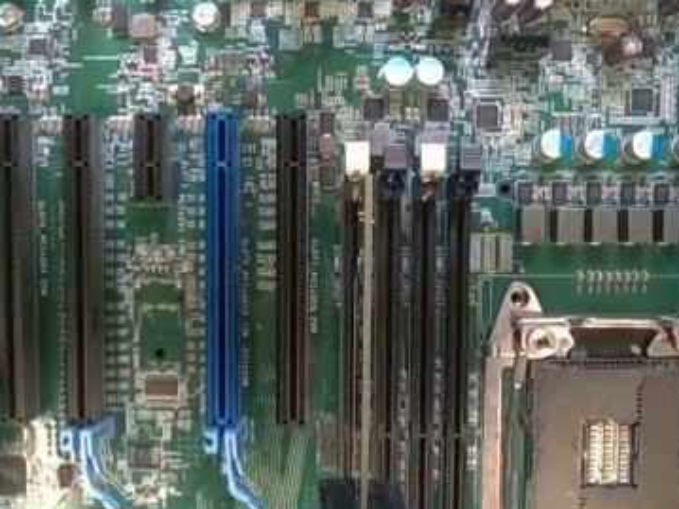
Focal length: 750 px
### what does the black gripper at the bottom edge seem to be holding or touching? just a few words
a thin beige upright strip

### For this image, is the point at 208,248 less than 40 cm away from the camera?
yes

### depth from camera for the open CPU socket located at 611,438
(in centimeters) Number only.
22.5

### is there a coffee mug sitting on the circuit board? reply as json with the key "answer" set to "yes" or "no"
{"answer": "no"}

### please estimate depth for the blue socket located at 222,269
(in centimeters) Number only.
21.2

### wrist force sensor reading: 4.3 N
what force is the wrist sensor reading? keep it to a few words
4.3 N

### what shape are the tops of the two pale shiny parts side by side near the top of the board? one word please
round

